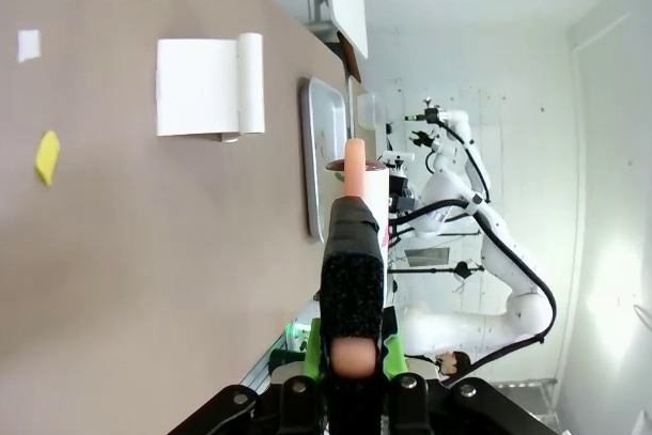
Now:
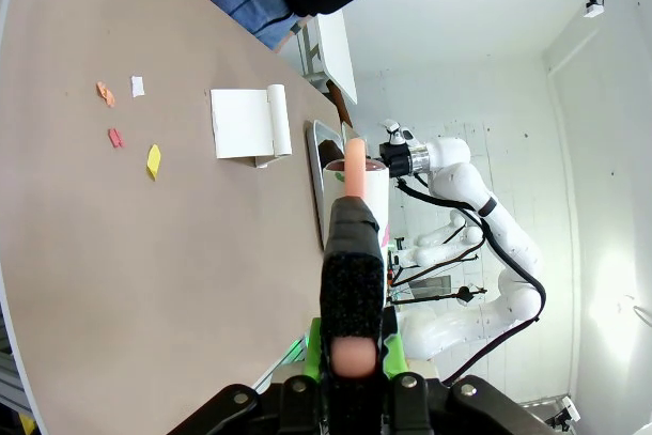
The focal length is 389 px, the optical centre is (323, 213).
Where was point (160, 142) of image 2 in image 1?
[61, 126]
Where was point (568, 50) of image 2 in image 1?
[596, 28]
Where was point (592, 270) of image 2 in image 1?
[595, 259]
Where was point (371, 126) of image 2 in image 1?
[381, 82]
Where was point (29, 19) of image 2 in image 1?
out of view
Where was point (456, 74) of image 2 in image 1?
[476, 37]
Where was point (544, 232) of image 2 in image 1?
[550, 212]
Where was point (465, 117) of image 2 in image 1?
[480, 82]
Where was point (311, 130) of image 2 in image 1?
[306, 89]
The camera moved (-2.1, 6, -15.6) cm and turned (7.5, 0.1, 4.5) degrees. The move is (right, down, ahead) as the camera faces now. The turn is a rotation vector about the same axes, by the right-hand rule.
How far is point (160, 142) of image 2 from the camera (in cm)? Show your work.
In image 1: (61, 126)
Lens distortion: too large to triangulate
Depth by eye ≈ 41.1 cm
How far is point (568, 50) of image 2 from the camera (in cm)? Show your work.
In image 1: (596, 28)
Lens distortion: too large to triangulate
Depth by eye ≈ 273.0 cm
